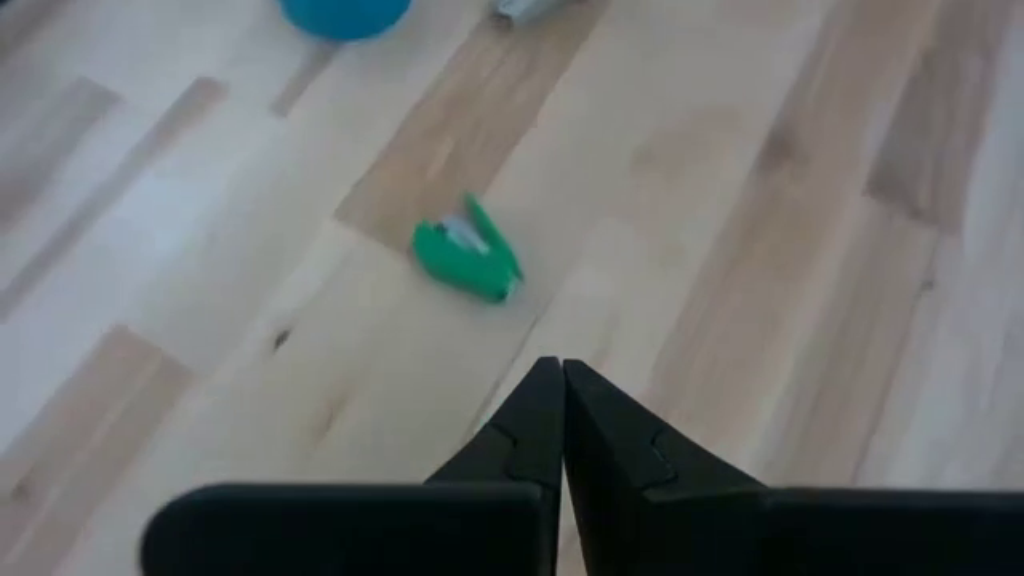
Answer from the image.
Question: Jaw opening for the green staple remover at [464, 253]?
Answer: My estimate is 2.7 cm.

Question: what is distance of the green staple remover at [464, 253] to the camera
Answer: Depth: 18.0 cm.

